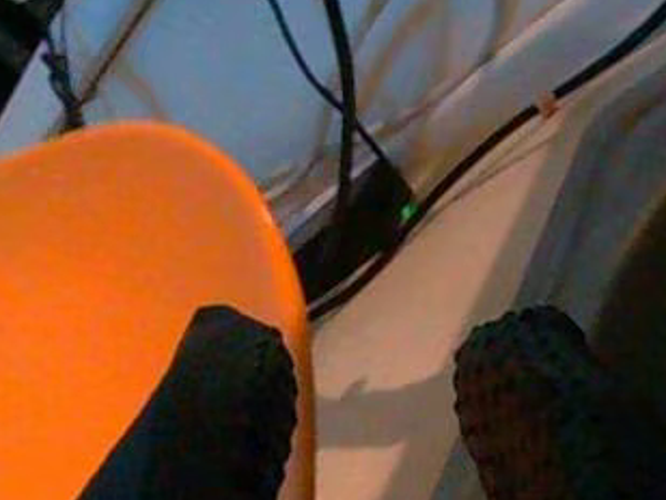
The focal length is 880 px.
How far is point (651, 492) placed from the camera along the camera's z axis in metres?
0.069

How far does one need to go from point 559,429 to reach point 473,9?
39.6 centimetres

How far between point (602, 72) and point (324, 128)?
0.169 meters

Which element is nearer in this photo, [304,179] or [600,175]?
[600,175]

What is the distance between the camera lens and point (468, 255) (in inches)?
14.86

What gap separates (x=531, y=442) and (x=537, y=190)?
30.1cm

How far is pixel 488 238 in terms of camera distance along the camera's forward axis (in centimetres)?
37.4

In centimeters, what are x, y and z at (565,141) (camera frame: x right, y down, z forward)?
(10.4, -4.9, 38.6)

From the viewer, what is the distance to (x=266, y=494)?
76 mm

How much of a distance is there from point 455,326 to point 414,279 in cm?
7.8

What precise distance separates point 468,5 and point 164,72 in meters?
0.209

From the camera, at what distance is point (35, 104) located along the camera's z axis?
0.597m

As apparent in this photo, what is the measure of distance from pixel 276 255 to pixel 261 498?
6.1 cm

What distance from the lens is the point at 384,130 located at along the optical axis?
0.511 meters

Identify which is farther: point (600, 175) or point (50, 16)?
point (50, 16)

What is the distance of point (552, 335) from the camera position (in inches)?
3.62

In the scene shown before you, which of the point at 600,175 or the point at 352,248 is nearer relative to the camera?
the point at 600,175

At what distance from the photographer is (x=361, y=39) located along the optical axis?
1.559ft

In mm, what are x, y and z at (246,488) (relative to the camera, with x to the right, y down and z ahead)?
(-7, 20, 73)

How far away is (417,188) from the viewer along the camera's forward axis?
49.7 centimetres

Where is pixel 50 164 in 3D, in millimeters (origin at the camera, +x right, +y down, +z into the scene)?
(-69, -21, 208)
